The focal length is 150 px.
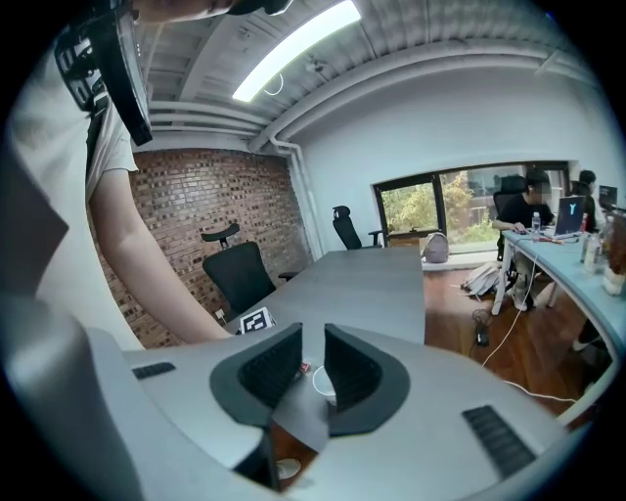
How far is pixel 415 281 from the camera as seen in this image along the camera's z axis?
59.8 cm

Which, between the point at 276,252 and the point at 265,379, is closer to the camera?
the point at 265,379

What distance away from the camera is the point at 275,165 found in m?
2.331

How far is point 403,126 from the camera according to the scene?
142.8cm

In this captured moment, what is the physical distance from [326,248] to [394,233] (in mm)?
1184

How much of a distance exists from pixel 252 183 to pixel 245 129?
0.803 metres

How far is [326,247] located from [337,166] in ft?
4.457

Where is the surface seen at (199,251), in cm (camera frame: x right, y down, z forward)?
(-125.6, 3.6, 136.4)

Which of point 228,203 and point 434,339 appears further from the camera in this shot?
point 228,203

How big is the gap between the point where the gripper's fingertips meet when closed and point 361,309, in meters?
0.514

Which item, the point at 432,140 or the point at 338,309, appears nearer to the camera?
the point at 338,309

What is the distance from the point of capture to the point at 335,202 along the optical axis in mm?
2316

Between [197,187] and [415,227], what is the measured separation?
9.758 feet

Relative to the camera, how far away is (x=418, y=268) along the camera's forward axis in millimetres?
685

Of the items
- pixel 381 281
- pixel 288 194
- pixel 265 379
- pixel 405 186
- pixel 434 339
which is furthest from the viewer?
pixel 288 194

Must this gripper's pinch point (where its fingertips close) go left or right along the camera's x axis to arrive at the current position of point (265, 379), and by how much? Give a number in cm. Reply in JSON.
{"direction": "left", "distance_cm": 2.2}

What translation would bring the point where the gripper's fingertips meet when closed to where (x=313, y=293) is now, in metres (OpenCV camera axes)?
(0.001, 0.185, 0.664)

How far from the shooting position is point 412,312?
438 millimetres

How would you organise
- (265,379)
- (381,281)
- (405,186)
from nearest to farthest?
(265,379) < (381,281) < (405,186)

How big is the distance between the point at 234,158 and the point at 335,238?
2.009m

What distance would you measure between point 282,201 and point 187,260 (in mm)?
1682

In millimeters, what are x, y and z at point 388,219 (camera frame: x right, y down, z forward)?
(1169, -458, 2159)

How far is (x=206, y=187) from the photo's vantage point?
1442 millimetres

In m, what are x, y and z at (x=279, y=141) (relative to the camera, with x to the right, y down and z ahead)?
(-0.514, -1.563, 1.841)

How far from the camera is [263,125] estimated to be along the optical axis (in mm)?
1715

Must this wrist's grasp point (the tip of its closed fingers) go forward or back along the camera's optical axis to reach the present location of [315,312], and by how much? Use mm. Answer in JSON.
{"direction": "forward", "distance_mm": 502}

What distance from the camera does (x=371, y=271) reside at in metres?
0.819
